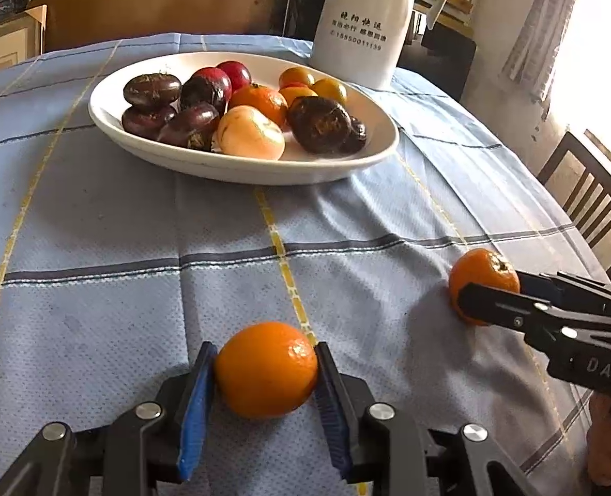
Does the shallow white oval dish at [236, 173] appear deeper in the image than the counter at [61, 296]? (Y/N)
Y.
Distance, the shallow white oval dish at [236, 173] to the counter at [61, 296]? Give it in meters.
0.110
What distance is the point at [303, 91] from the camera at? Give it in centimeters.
24.6
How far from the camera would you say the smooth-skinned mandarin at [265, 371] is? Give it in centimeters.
9.4
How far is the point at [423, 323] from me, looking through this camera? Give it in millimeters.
164
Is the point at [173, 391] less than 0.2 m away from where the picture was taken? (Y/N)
Y.
